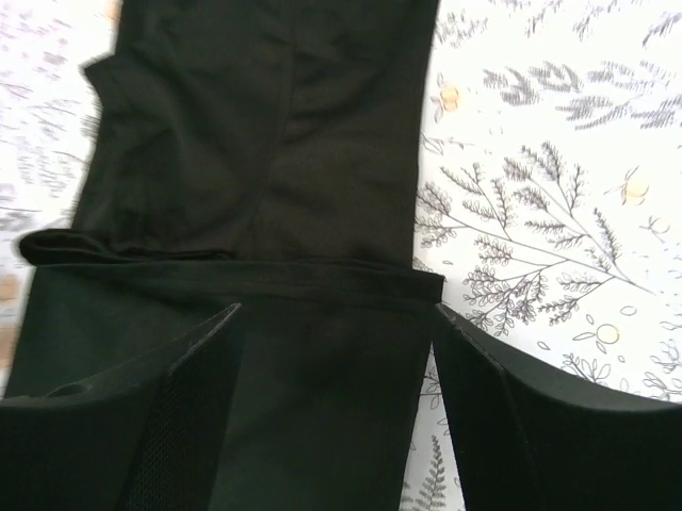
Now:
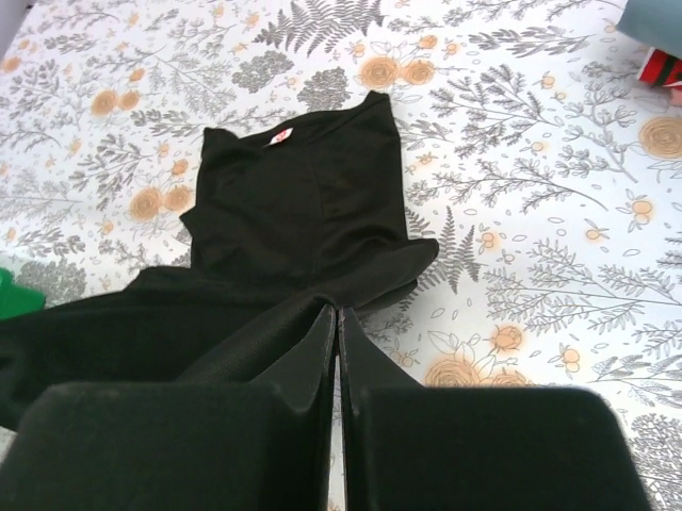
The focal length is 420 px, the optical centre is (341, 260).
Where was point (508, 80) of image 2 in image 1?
[557, 178]
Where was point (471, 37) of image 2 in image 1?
[488, 76]
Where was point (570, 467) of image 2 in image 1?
on the gripper
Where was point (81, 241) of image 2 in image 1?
out of view
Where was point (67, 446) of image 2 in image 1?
on the gripper
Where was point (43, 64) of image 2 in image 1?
out of view
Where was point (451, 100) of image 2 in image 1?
[446, 212]
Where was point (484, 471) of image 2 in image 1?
on the gripper
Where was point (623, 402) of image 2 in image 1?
out of view
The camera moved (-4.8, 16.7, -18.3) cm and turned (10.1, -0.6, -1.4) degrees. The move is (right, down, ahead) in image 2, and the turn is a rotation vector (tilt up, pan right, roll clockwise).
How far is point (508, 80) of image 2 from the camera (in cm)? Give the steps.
Match in image 1: (557, 178)
Lens distortion: small
Without the rotation = (557, 178) rotated by (-10.1, 0.6, 1.4) degrees = (560, 258)
Parallax in y = 258 - 80 = 178 px
Pixels from centre = 258 - 260 = -2 px
Depth = (focal length * move down - pixels from centre * move ahead) / parallax = (420 * 16.7 - (-2) * (-18.3)) / 178 = (7014 - 36.6) / 178 = 6977.4 / 178 = 39.2 cm
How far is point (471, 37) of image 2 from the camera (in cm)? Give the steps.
Match in image 1: (488, 76)
Lens distortion: small
Without the rotation = (488, 76) rotated by (-10.1, 0.6, 1.4) degrees = (488, 162)
Parallax in y = 162 - 37 = 125 px
Pixels from centre = 162 - 260 = -98 px
Depth = (focal length * move down - pixels from centre * move ahead) / parallax = (420 * 16.7 - (-98) * (-18.3)) / 125 = (7014 - 1793.4) / 125 = 5220.6 / 125 = 41.8 cm
